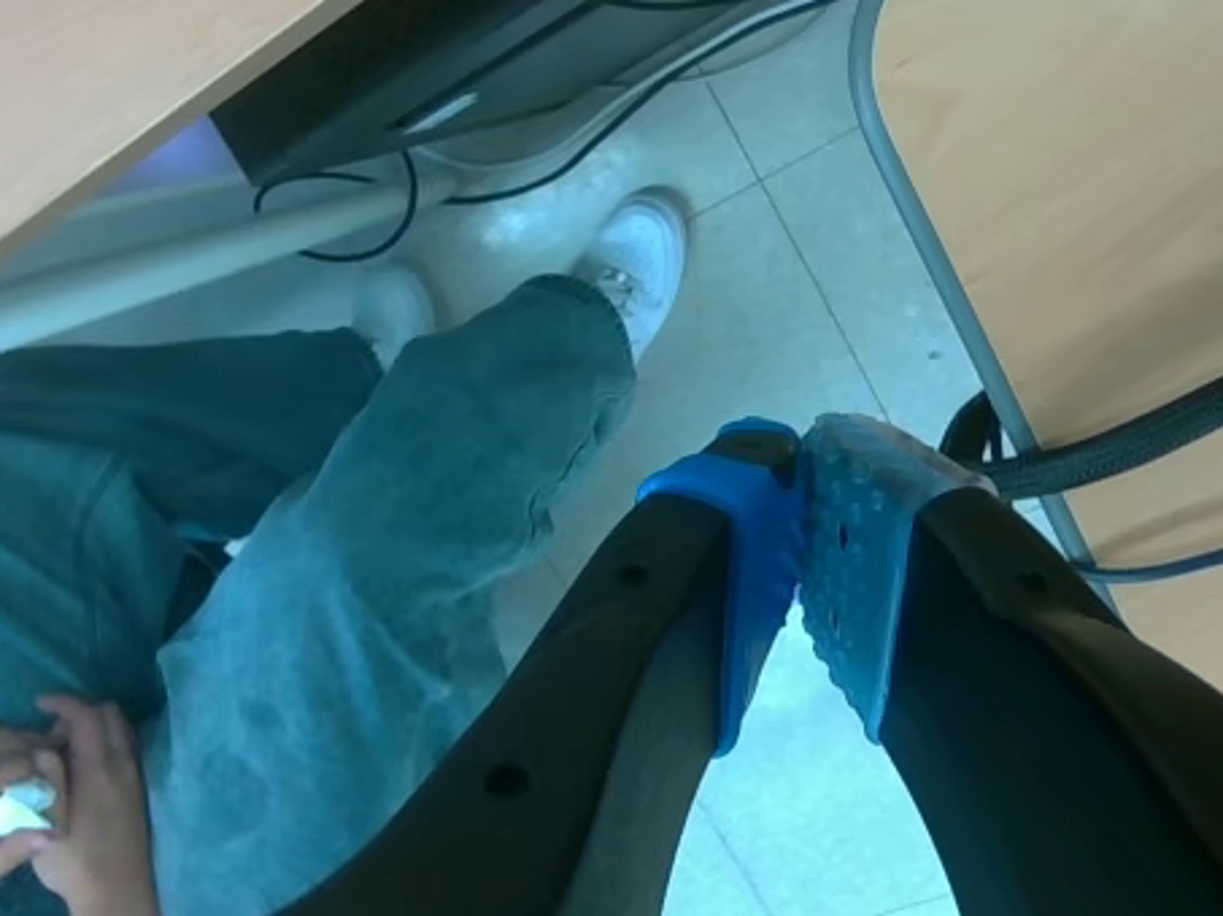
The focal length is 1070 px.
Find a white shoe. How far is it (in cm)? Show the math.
Position in the image: (633, 260)
Edges: (594, 237), (675, 291)
Apparent span = √((675 - 594)² + (291 - 237)²) = 97 px
True span ≈ 10.2 cm
Depth = focal length × true span / apparent span = 1070 × 10.2 / 97 = 112.5 cm
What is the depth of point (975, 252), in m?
0.36
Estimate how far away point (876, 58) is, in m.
0.34
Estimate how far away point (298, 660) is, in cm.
71.3
